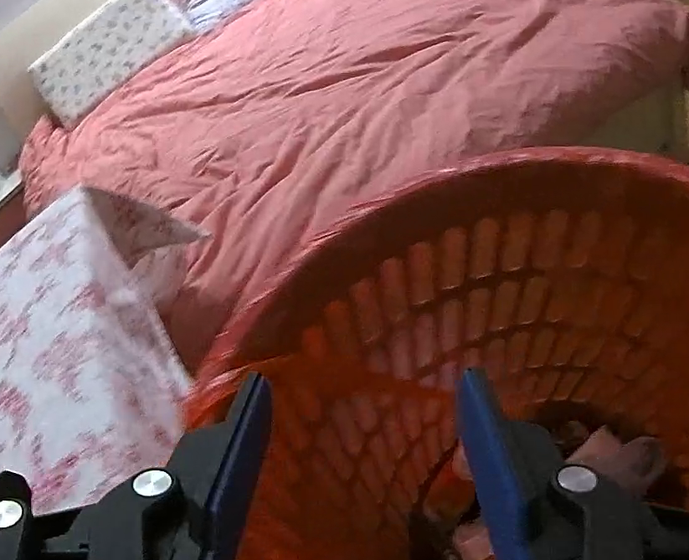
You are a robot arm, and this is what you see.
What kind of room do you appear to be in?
You appear to be in a bedroom.
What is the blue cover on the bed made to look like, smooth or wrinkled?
It's wrinkled, but pink rather than blue.
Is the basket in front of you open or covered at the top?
The basket is open at the top.
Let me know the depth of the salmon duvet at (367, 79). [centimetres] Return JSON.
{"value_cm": 97.6}
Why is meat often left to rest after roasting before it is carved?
Resting helps the meat hold on to more of its juices when it is cut.
